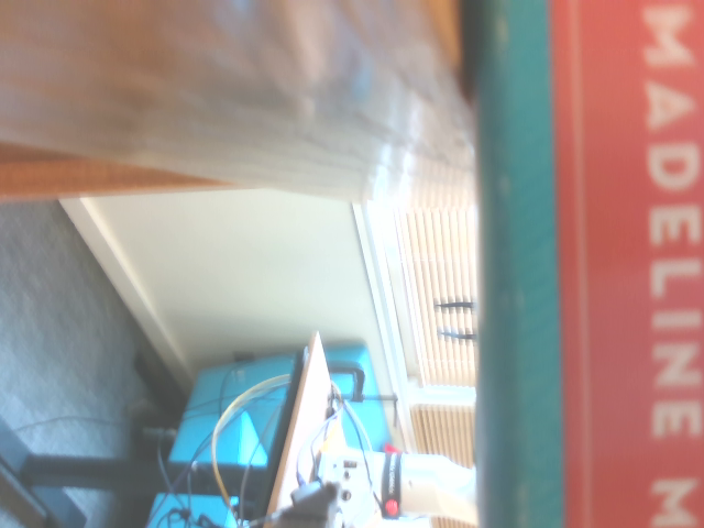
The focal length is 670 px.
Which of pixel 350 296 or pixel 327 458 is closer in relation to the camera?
pixel 327 458

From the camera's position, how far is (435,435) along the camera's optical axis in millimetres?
2336

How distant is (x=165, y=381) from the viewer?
2280 mm

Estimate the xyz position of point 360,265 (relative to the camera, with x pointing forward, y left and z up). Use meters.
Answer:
(1.893, -0.019, -0.023)

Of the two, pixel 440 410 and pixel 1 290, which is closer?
pixel 1 290

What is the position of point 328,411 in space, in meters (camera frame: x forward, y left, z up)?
(1.396, 0.053, -0.323)

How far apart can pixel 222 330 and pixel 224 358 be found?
0.463ft

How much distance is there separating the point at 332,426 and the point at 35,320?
0.793 meters

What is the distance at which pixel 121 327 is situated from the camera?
202.9cm

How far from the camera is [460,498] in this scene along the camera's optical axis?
4.420 feet

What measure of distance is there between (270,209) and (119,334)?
0.642 metres

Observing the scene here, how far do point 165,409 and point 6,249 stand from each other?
92.1 centimetres

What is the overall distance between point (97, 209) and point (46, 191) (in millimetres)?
1580

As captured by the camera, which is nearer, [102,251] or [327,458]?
[327,458]

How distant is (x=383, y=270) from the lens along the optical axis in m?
1.890

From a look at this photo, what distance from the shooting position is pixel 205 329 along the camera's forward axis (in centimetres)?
213.4

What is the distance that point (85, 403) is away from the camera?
6.039 ft

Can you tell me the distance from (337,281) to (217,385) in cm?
49.6

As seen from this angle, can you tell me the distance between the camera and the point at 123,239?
1.898 metres

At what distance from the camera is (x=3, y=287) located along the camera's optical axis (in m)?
1.532

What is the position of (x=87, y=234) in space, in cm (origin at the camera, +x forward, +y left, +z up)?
(185.7, 73.5, 6.3)
